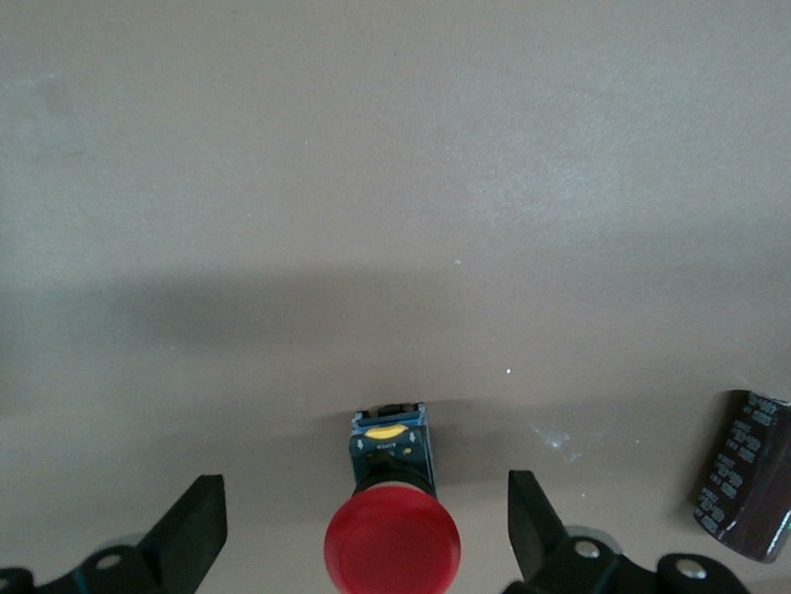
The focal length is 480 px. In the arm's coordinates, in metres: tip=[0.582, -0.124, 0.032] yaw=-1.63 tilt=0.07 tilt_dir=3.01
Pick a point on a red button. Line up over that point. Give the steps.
Red button: pixel (391, 541)
Where the gripper would land: (369, 483)
Error right in the image ≈ 0.008 m
Error up in the image ≈ 0.000 m
Image right, in the arm's axes = (cos(yaw), sin(yaw)) = (cos(-1.63), sin(-1.63)) = (-0.059, -0.998)
Image up, in the arm's axes = (-sin(yaw), cos(yaw)) = (0.998, -0.059)
Move = error right × image right + error up × image up = 0.008 × (-0.059, -0.998) + 0.000 × (0.998, -0.059) = (0.000, -0.008) m
Target = tip + move = (0.582, -0.124) + (0.000, -0.008) = (0.582, -0.132) m
Length of the move = √(0.000² + (-0.008)²) = 0.008 m
Lined up to begin with (within 0.02 m)? 0.008 < 0.02, so yes
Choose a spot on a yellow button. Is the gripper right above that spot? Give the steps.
Yellow button: pixel (391, 432)
Where the gripper would land: (369, 483)
Error right in the image ≈ 0.007 m
Error up in the image ≈ 0.014 m
Image right, in the arm's axes = (cos(yaw), sin(yaw)) = (cos(-1.63), sin(-1.63)) = (-0.059, -0.998)
Image up, in the arm's axes = (-sin(yaw), cos(yaw)) = (0.998, -0.059)
Move = error right × image right + error up × image up = 0.007 × (-0.059, -0.998) + 0.014 × (0.998, -0.059) = (0.014, -0.008) m
Target = tip + move = (0.582, -0.124) + (0.014, -0.008) = (0.596, -0.132) m
Length of the move = √(0.014² + (-0.008)²) = 0.016 m
Lined up (within 0.02 m)? 0.016 < 0.02, so yes
